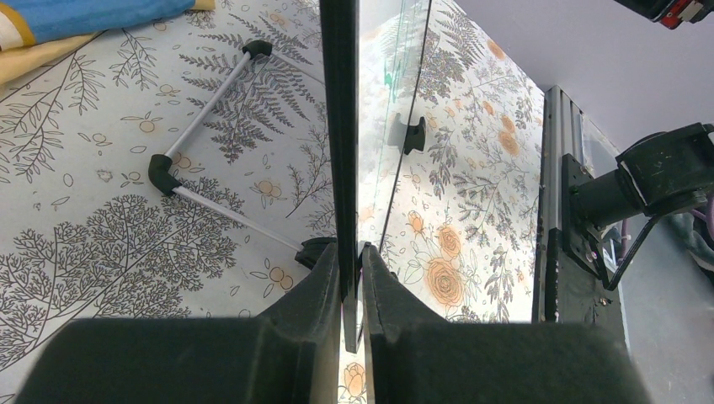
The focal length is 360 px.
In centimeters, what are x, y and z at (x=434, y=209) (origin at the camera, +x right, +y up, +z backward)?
(6.9, -0.3, -33.4)

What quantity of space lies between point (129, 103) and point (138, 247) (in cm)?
9.3

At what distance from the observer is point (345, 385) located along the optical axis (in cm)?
21.6

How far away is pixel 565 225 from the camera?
1.467 feet

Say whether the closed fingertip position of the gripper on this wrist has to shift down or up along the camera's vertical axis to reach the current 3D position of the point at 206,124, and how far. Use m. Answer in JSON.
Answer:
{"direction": "up", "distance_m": 0.074}

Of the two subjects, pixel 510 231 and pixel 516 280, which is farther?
pixel 510 231

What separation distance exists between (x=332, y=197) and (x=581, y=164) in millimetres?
470

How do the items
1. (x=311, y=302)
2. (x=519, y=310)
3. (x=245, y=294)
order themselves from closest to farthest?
(x=311, y=302)
(x=245, y=294)
(x=519, y=310)

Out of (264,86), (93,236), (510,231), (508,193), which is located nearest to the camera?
(93,236)

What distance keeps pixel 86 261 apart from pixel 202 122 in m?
0.110

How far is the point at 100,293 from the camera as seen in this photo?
17.1 cm

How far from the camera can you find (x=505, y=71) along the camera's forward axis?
0.580 m

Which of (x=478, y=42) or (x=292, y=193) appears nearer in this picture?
(x=292, y=193)

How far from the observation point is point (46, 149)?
0.184 m

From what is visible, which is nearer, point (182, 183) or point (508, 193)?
point (182, 183)

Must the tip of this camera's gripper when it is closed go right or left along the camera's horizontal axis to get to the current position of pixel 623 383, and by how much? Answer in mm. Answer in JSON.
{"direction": "right", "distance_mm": 25}

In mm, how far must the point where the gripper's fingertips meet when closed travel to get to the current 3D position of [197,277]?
101

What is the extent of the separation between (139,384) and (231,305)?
0.184 m

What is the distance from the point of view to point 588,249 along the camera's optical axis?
446 mm

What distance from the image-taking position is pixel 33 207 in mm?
171

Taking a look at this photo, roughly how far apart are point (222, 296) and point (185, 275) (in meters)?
0.023

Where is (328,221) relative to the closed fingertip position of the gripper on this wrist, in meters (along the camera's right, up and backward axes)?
(-0.019, 0.007, -0.113)

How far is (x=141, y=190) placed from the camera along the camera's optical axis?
20.1cm

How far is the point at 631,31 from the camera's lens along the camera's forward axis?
0.591m

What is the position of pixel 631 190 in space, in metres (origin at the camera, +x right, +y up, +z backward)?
(0.322, 0.018, -0.422)

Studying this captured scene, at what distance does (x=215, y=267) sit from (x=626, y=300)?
0.505 m

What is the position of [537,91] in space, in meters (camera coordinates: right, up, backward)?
(0.311, 0.199, -0.625)
